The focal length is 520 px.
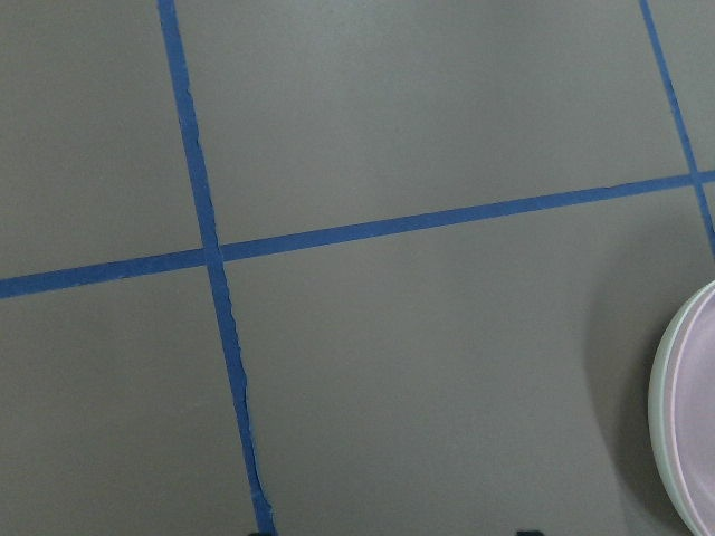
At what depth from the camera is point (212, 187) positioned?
12.14 inches

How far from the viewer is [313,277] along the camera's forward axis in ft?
1.050

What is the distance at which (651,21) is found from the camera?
0.451 meters

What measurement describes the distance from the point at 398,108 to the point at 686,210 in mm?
262

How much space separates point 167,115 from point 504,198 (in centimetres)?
23.1

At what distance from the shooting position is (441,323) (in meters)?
0.343

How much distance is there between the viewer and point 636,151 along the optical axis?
1.380 feet

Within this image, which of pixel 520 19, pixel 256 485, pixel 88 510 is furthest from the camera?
pixel 520 19

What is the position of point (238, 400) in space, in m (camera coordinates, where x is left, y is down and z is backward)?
(0.068, 0.074, -0.296)

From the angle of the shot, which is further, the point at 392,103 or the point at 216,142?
the point at 392,103

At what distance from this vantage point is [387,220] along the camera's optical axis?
0.341 m

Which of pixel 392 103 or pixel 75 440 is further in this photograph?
pixel 392 103

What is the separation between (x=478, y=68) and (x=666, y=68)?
0.191 m

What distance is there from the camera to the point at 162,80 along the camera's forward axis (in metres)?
0.308

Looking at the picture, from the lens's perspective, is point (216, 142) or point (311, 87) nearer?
point (216, 142)

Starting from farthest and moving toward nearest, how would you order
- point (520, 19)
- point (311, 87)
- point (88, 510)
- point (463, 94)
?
point (520, 19) → point (463, 94) → point (311, 87) → point (88, 510)

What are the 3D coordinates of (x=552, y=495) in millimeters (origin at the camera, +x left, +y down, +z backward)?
(-131, 151, -350)

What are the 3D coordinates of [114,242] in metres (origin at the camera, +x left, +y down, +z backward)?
(0.134, -0.016, -0.287)

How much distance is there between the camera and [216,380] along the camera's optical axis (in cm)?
29.3

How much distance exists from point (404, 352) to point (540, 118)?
0.209 meters

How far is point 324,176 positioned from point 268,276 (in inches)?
2.91

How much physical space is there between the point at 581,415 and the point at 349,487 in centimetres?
17.5

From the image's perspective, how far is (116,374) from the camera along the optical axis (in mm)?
277
